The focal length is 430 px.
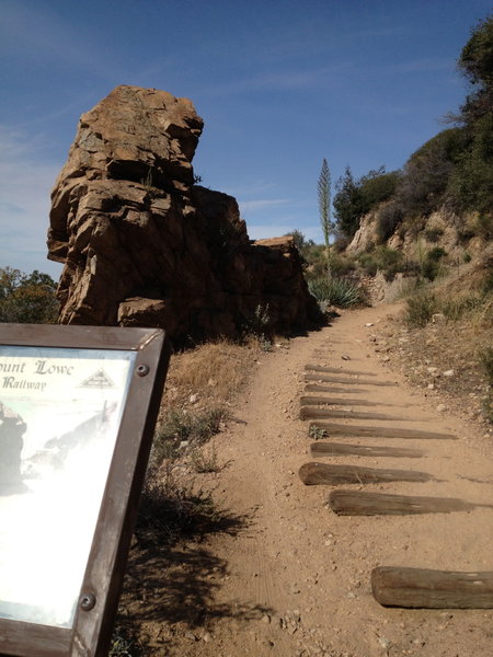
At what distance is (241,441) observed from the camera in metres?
5.40

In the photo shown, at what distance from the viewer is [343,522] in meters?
3.77

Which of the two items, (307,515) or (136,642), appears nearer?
(136,642)

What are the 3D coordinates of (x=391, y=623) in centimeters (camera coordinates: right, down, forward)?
(89, 182, 266)

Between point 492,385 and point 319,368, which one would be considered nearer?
point 492,385

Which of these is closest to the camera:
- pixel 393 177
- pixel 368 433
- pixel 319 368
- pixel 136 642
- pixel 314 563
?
pixel 136 642

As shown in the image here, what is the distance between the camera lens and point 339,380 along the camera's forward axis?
23.9 feet

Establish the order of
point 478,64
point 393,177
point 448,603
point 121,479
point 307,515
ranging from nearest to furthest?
1. point 121,479
2. point 448,603
3. point 307,515
4. point 478,64
5. point 393,177

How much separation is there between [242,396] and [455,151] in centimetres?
1820

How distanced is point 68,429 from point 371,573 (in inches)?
93.3

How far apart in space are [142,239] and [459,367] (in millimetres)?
5931

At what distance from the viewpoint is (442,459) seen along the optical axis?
4.86m

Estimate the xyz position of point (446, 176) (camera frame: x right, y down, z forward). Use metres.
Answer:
(9.35, -7.10, 20.22)

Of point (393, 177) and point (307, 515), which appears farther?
point (393, 177)

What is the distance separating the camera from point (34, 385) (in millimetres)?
1824

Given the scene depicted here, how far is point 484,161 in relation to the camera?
1264 cm

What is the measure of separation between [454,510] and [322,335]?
7688 millimetres

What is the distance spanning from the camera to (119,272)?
7926 millimetres

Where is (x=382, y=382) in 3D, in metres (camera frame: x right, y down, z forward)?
(2.32, 0.92, 7.36)

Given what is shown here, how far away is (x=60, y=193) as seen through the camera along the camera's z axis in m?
8.46

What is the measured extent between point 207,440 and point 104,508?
401 centimetres

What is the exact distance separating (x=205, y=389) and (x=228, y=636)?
4.50 meters

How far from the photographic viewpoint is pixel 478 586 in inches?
109
